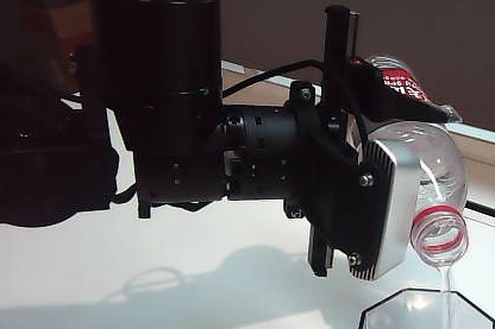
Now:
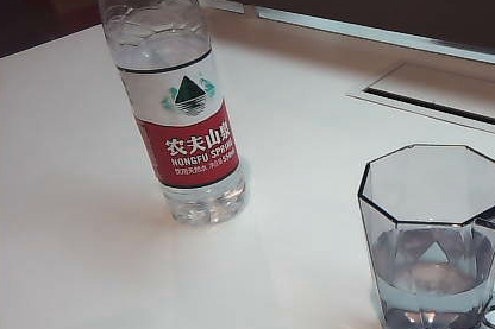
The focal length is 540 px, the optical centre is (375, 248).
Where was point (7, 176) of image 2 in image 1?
[16, 265]
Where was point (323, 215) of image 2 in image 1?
[321, 319]
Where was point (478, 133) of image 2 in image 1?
[477, 226]
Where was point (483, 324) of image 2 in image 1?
out of view
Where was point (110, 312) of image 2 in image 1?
out of view
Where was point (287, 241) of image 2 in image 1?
out of view
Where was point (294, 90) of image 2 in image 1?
hidden
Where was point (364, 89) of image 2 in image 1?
hidden
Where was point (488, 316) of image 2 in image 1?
out of view
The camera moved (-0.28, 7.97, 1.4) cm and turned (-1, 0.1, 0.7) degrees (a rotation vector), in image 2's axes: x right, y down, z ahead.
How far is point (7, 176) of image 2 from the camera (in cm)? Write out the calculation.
Match in image 1: (16, 265)
Lens distortion: small
Without the rotation = (16, 265) rotated by (1, -0.1, -0.7) degrees = (15, 260)
Disparity in y = 260 − 176 = 84 px
Pixels from centre = 260 − 248 = 12 px
Depth = (focal length × move down − pixels from centre × move ahead) ÷ disparity = (540 × 7.97 − 12 × 1.4) ÷ 84 = (4303.8 − 16.8) ÷ 84 = 4287 ÷ 84 = 51.0 cm
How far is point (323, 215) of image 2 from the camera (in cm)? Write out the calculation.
Match in image 1: (321, 319)
Lens distortion: small
Without the rotation = (321, 319) rotated by (1, -0.1, -0.7) degrees = (321, 310)
Disparity in y = 310 − 215 = 95 px
Pixels from centre = 310 − 248 = 62 px
Depth = (focal length × move down − pixels from centre × move ahead) ÷ disparity = (540 × 7.97 − 62 × 1.4) ÷ 95 = (4303.8 − 86.8) ÷ 95 = 4217 ÷ 95 = 44.4 cm
